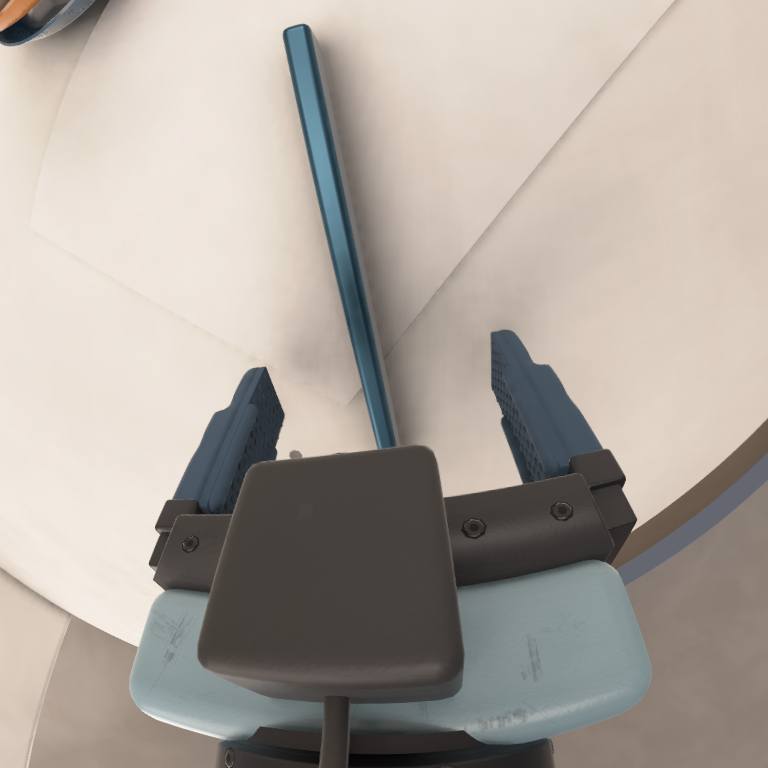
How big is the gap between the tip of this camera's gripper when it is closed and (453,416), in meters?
0.068

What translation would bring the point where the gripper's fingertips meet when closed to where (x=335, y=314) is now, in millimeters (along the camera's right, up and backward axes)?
(-21, 29, -11)

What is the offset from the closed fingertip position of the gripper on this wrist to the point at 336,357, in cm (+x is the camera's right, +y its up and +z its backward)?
(-2.2, 1.0, -2.4)

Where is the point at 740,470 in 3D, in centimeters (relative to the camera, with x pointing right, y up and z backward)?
(212.8, -51.6, -144.7)

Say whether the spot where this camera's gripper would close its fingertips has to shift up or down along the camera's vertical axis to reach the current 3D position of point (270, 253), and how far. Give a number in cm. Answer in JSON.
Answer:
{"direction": "up", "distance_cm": 5.4}

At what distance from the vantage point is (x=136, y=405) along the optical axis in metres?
0.202

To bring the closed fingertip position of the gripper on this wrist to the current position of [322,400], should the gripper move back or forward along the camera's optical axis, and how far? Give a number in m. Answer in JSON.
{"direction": "forward", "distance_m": 0.042}

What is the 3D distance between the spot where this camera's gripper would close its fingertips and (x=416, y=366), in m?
0.036

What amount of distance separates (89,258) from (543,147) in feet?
0.739

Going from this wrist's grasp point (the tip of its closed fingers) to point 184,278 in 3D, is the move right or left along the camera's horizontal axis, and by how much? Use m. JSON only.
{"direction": "left", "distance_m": 0.094}

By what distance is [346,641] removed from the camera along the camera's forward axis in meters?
0.032

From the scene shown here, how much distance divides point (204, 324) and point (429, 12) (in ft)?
0.577

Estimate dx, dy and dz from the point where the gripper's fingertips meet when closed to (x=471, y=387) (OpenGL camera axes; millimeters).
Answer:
(49, -5, -39)

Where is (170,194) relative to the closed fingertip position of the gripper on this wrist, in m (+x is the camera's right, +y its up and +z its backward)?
(-0.094, 0.081, 0.026)

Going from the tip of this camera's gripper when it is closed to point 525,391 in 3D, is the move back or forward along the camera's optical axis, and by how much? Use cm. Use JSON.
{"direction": "back", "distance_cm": 4.7}

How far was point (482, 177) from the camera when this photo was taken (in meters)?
0.134

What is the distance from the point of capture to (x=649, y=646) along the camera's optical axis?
1677mm

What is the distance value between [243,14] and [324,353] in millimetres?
165

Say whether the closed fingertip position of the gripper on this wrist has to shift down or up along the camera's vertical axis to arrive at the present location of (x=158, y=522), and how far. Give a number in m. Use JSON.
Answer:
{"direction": "down", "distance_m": 0.042}

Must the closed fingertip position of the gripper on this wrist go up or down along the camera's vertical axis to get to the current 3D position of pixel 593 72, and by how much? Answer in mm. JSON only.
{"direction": "up", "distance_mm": 131}
